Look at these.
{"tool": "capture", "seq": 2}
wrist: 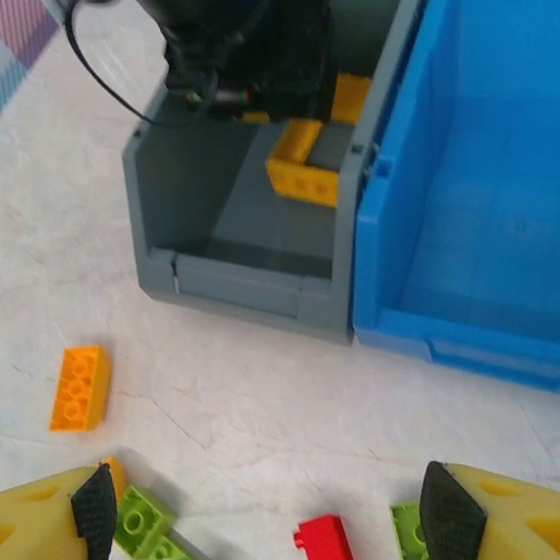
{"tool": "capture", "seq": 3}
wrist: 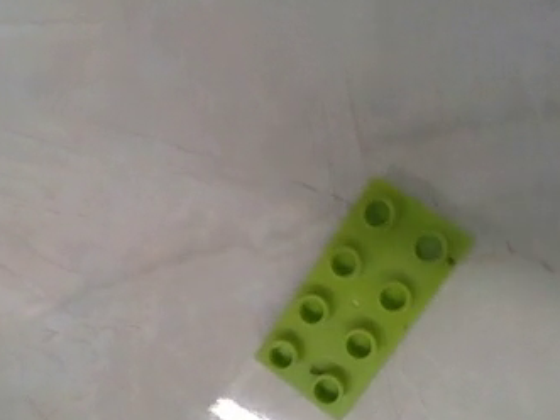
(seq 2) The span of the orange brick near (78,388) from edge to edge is 0.039 m.
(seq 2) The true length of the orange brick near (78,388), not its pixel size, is 0.063 m.
